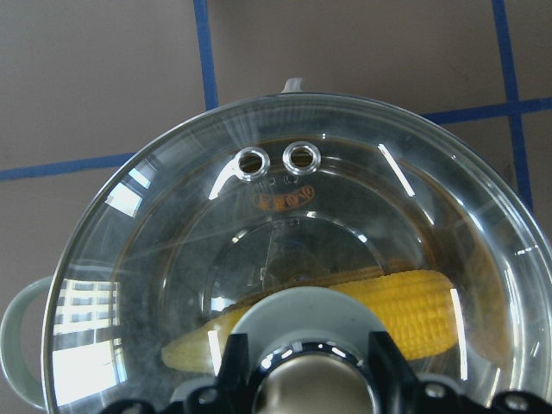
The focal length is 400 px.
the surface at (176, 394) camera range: 8.9 inches.
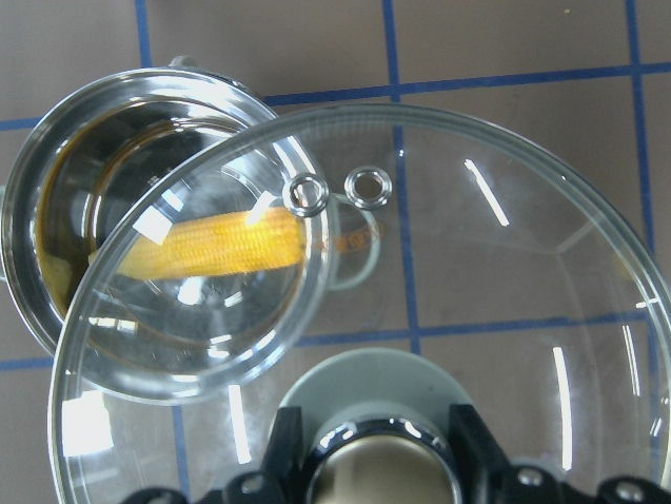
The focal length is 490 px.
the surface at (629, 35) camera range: 18.3 inches.
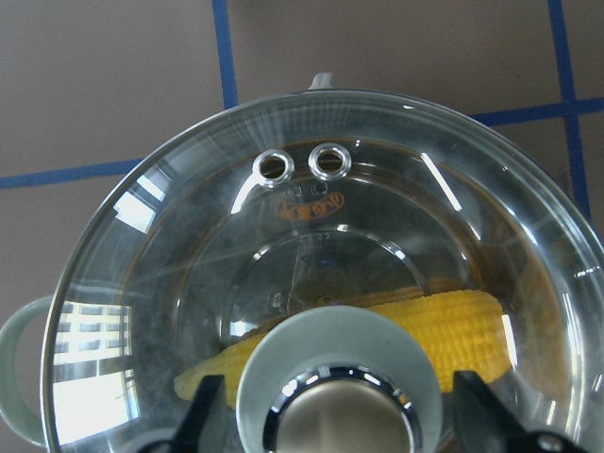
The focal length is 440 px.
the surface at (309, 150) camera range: 7.9 inches.
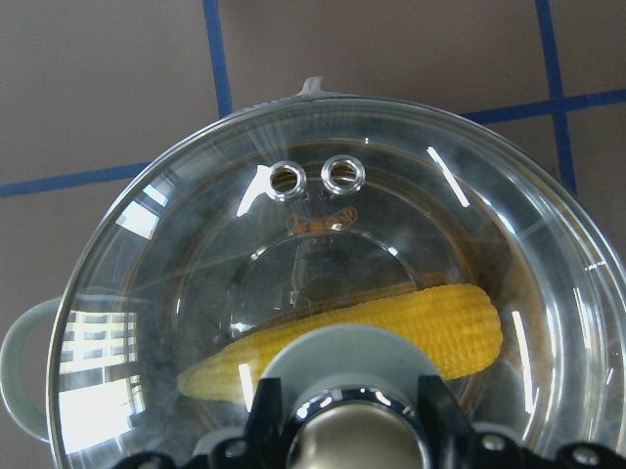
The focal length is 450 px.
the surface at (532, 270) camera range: 8.3 inches.
